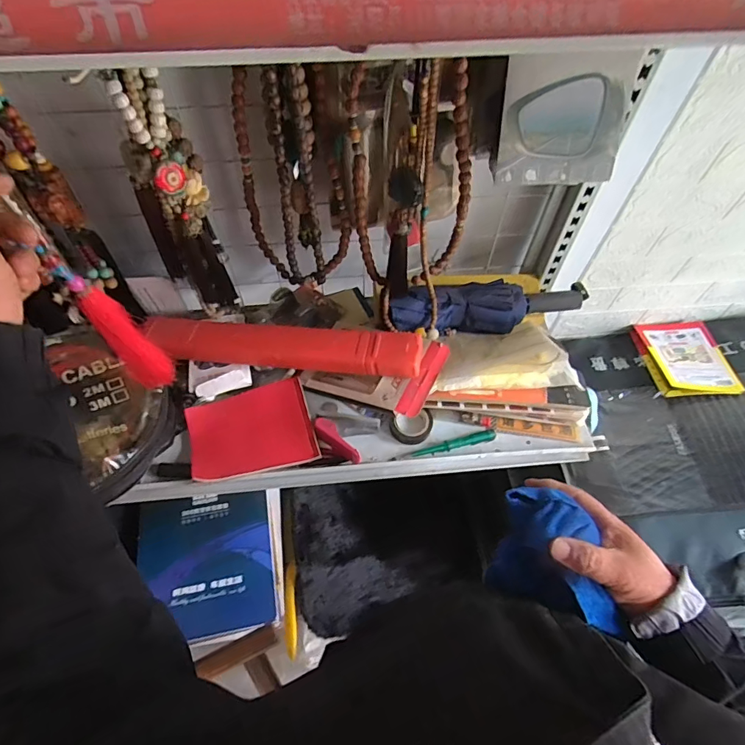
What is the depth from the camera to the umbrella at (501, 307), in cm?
72.2
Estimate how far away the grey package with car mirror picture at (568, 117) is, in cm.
44.6
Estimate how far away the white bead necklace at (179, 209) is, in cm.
53.7
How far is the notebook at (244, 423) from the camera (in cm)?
64.2
